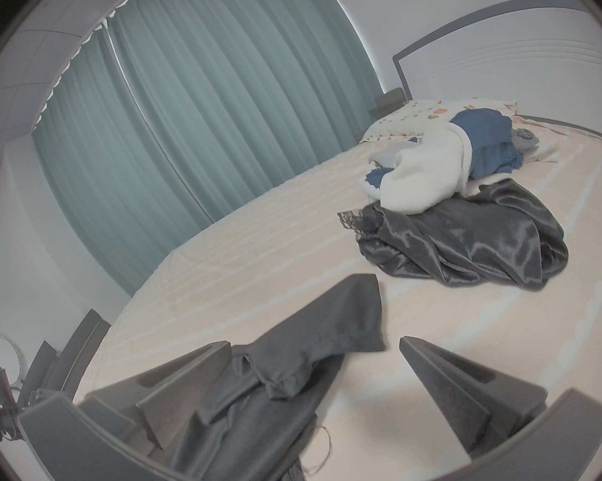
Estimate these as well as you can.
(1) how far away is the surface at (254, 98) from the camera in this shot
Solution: about 1114 mm
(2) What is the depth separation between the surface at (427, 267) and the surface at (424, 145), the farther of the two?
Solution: about 55 mm
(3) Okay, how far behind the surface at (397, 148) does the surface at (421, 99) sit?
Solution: about 464 mm
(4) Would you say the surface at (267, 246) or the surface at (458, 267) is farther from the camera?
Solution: the surface at (267, 246)
